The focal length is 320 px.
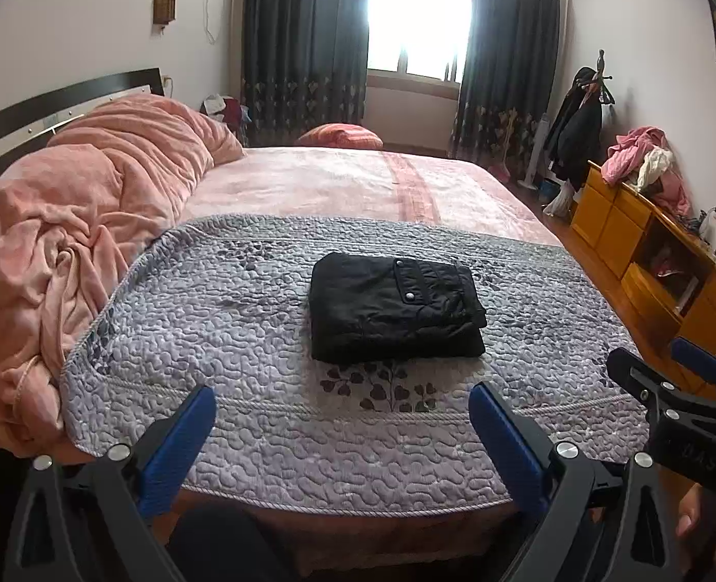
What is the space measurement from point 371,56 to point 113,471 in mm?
3570

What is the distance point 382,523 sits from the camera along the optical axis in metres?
0.357

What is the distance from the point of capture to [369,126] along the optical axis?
118.64 inches

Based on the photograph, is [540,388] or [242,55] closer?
[540,388]

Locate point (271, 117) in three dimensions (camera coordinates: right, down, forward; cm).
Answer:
(-88.4, -182.5, 286.3)

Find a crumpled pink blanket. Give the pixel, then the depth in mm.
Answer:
(76, 232), 460 mm

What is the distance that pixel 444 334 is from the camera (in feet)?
1.716

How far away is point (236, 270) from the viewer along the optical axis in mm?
697

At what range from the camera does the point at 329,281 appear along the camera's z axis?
59.0 cm

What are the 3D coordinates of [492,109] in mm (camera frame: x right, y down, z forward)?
(1512, -1987, 2821)

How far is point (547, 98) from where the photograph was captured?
2653mm

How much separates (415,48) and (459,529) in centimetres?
368.8

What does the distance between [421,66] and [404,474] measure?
3.581m

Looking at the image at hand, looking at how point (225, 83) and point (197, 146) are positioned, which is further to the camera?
point (225, 83)

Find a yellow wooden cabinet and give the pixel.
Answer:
(661,253)

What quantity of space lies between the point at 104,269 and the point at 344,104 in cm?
297.9

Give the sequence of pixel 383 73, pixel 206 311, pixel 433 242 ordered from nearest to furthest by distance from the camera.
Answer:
pixel 206 311, pixel 433 242, pixel 383 73

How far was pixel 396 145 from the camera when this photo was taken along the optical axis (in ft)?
10.336

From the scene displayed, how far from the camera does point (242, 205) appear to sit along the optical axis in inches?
38.74
